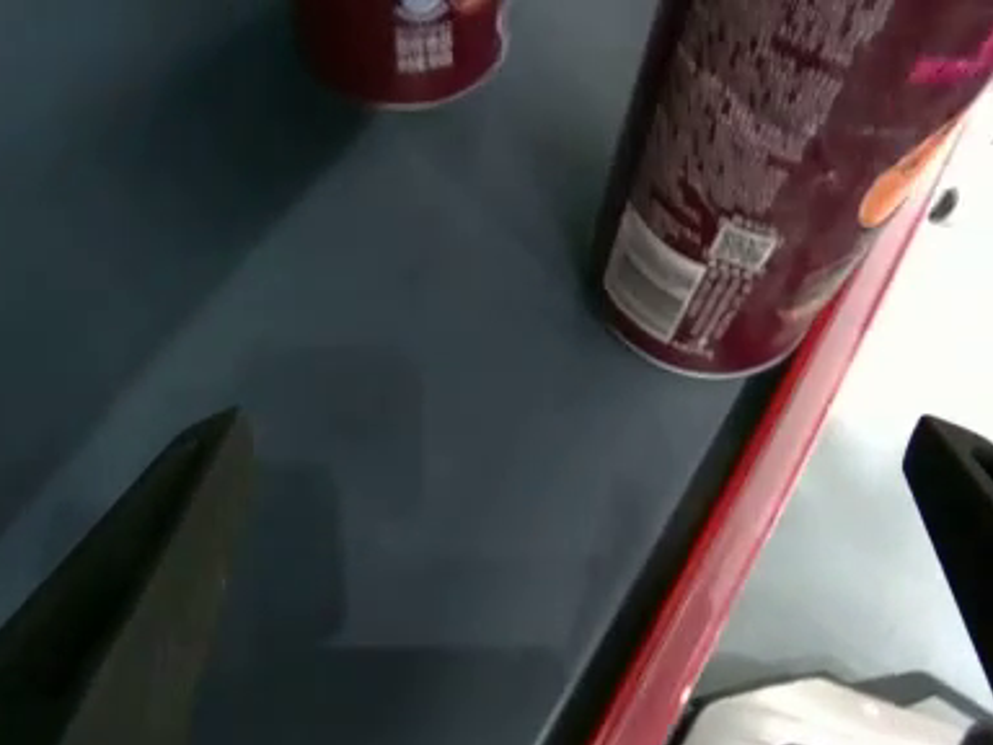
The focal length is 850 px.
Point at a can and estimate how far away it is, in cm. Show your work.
Location: (404, 53)
Opposite edges: (303, 54), (502, 54)
Span in the image = 502 - 303 = 199 px
Physical span ≈ 5.8 cm
Distance = focal length · physical span / span in the image = 850 · 5.8 / 199 = 24.8 cm
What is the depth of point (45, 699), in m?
0.077
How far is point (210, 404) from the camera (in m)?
0.209
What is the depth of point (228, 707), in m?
0.188
